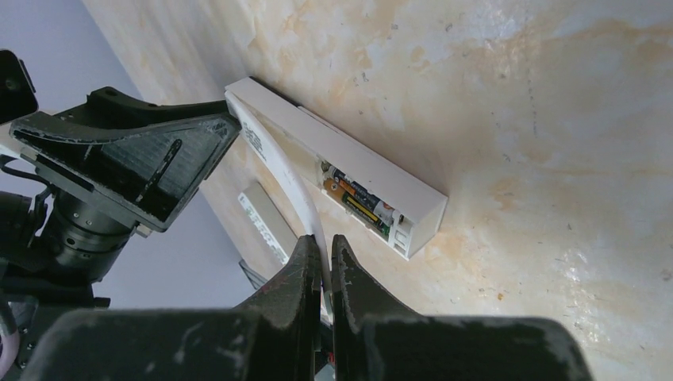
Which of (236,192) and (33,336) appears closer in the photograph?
(33,336)

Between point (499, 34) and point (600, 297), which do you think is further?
point (600, 297)

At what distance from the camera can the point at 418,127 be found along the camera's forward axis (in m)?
0.140

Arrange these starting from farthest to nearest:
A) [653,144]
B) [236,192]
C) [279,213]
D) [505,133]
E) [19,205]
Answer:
[236,192], [279,213], [19,205], [505,133], [653,144]

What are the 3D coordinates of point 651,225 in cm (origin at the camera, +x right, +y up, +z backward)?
(8.7, -0.9, -9.4)

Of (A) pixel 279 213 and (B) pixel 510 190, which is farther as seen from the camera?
(A) pixel 279 213

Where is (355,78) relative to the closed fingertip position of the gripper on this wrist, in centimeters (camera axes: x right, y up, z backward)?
(1.3, 7.1, -0.4)

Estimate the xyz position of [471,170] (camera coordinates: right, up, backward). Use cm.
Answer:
(5.2, 0.9, -13.2)

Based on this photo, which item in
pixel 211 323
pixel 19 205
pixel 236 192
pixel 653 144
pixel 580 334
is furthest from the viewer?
pixel 236 192

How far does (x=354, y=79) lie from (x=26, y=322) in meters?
0.295

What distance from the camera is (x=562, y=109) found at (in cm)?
9.6

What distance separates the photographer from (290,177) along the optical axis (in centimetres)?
16.1

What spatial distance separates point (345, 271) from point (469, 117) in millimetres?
69

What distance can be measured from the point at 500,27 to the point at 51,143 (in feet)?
0.772

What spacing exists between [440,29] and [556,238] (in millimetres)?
82

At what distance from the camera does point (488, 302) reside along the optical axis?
0.550 ft

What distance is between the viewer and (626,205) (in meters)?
0.096

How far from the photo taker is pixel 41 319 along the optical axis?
0.250 meters

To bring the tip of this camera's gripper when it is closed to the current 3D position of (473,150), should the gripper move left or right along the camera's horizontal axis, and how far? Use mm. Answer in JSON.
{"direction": "right", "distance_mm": 54}

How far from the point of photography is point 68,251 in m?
0.252

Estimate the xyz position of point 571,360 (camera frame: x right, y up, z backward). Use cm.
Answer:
(2.2, -1.5, -3.1)

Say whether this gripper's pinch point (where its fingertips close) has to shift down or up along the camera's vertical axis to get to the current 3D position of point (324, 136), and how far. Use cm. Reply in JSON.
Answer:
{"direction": "up", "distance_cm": 4.9}

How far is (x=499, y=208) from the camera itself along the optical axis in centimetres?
13.1

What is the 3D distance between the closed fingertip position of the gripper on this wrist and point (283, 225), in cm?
19.4

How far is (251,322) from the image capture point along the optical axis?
34mm

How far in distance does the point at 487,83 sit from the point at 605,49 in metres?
0.032

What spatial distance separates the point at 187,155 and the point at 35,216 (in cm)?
14.2
